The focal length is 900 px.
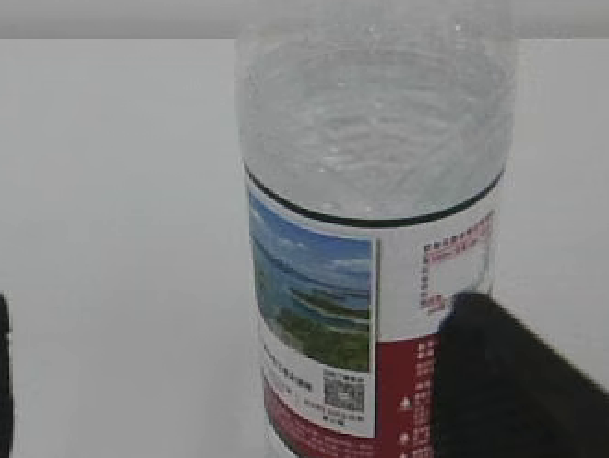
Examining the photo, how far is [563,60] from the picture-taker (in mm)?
509

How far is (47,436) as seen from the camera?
31.7 centimetres

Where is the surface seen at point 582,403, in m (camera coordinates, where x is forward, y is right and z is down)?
(0.093, 0.027, 0.017)

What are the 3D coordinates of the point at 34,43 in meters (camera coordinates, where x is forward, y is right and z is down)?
(0.547, -0.169, -0.115)

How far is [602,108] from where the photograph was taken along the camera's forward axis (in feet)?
1.541

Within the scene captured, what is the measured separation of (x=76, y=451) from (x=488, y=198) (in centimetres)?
17.5

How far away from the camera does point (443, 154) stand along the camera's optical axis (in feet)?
0.653

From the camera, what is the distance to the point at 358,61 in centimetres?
19.0

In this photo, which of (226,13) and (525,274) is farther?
(226,13)

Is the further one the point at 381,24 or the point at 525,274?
the point at 525,274

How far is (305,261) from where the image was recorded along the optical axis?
0.714ft

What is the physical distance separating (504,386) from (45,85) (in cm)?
44.8

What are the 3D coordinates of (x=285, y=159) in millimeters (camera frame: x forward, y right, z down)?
(204, -4, -16)

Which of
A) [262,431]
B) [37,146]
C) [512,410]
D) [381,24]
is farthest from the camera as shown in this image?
[37,146]

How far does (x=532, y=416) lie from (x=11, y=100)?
448 mm

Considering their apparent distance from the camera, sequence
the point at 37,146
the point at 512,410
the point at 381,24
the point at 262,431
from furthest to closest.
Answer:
the point at 37,146 → the point at 262,431 → the point at 381,24 → the point at 512,410

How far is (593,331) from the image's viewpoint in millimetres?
352

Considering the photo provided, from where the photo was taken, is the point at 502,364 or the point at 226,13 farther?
the point at 226,13

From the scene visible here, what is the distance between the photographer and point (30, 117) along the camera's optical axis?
0.478 m

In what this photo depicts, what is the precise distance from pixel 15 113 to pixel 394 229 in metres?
0.334

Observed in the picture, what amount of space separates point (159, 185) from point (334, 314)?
22.2 cm

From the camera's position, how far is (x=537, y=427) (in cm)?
9.4

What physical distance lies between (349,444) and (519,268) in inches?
5.96
